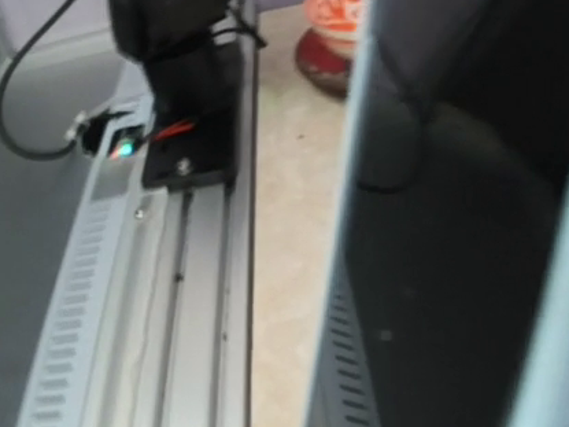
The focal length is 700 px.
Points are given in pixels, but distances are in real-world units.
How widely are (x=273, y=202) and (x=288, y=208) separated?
0.042 feet

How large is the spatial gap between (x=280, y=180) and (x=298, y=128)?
6.1 cm

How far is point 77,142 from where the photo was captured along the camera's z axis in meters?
0.577

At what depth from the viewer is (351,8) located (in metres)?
0.551

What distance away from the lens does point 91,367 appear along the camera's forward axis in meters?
0.386

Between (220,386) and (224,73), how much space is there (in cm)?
28.5

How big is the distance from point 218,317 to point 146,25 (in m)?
0.207

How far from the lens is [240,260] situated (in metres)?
0.427

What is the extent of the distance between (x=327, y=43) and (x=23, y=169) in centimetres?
27.2

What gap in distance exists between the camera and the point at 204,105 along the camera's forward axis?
0.541 metres

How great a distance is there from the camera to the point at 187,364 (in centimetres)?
37.4

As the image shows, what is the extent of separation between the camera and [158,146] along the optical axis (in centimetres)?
52.3

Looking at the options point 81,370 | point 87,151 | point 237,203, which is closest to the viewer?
point 81,370

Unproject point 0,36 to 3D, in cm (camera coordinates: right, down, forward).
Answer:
(-32.4, -20.0, 74.9)

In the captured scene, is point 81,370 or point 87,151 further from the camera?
point 87,151

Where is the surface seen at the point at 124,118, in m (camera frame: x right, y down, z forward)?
(-0.138, -0.081, 0.590)

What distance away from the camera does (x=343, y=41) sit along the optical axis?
50.5 centimetres

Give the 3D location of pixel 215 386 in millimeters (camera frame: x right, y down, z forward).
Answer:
(-36, 90, 360)

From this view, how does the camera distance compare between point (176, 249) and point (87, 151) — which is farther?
point (87, 151)

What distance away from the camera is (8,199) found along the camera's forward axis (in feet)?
1.763

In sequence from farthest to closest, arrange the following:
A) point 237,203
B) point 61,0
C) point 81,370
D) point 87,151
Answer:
point 61,0, point 87,151, point 237,203, point 81,370

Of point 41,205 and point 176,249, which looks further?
point 41,205

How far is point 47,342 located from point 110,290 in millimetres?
51
